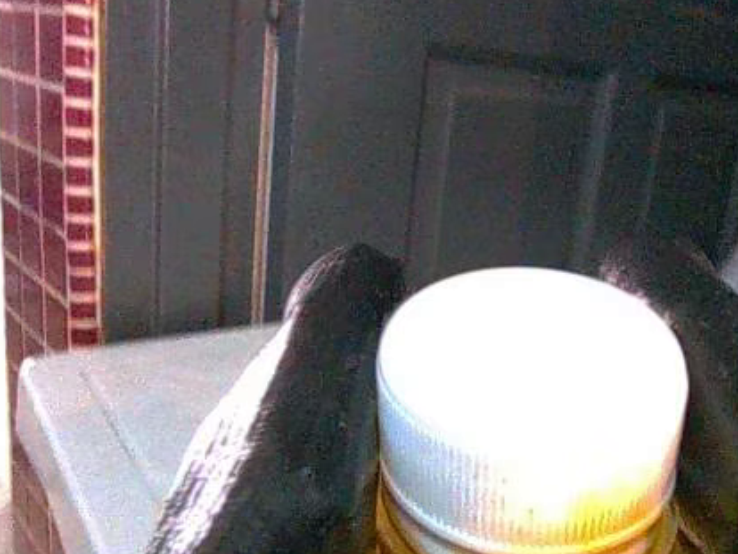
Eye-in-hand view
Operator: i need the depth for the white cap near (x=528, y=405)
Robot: I'd say 2.4 inches.
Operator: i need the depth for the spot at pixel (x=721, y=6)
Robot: I'd say 30.6 inches.
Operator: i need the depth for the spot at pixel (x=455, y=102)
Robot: I'd say 24.2 inches.
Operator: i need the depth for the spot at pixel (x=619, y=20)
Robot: I'd say 27.4 inches.
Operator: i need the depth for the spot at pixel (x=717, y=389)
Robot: I'd say 2.4 inches.
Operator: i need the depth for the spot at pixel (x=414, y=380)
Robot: I'd say 2.6 inches.
